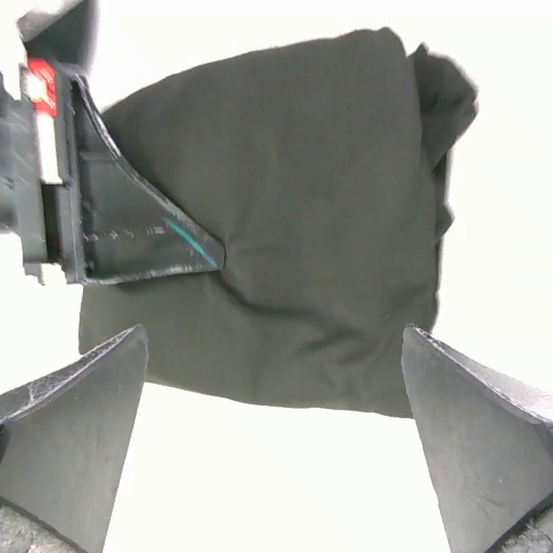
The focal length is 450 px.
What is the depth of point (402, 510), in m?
0.266
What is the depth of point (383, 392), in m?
0.264
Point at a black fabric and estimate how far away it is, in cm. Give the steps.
Pixel: (302, 150)
Edge pixels: (255, 402), (298, 44)
Apparent span = sqrt((298 - 255)^2 + (402 - 44)^2) = 361 px
Physical span ≈ 21.4 cm
Distance from the camera = focal length * physical span / apparent span = 450 * 21.4 / 361 = 26.7 cm
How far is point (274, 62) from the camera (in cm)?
26.1
